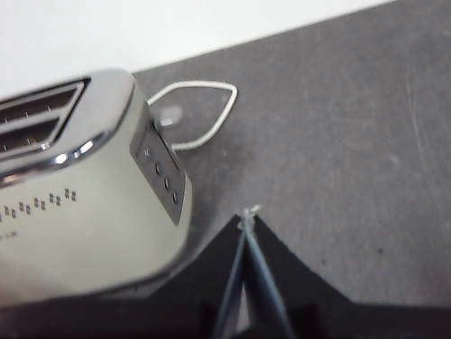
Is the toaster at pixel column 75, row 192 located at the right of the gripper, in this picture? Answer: No
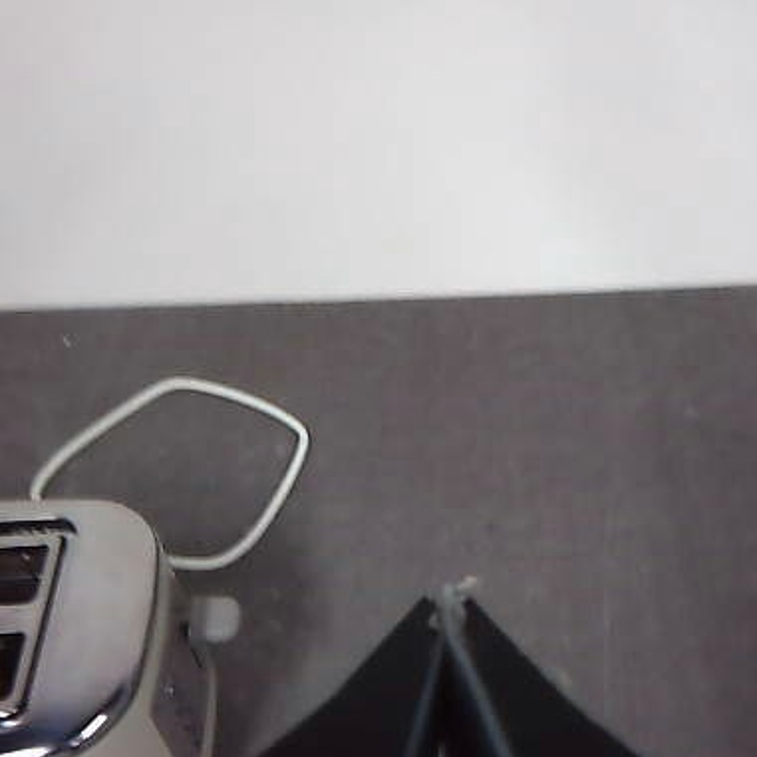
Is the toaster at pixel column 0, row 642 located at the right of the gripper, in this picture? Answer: No
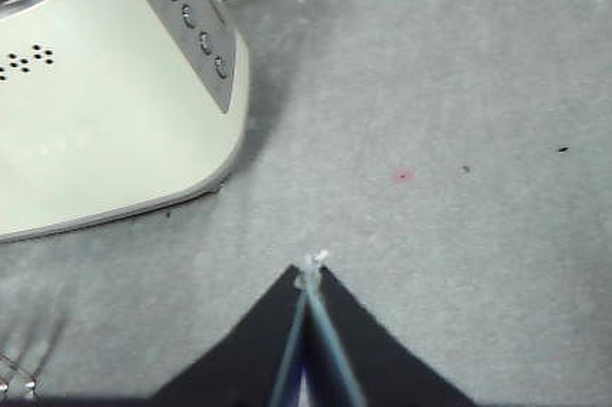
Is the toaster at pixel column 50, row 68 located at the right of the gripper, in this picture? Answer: No
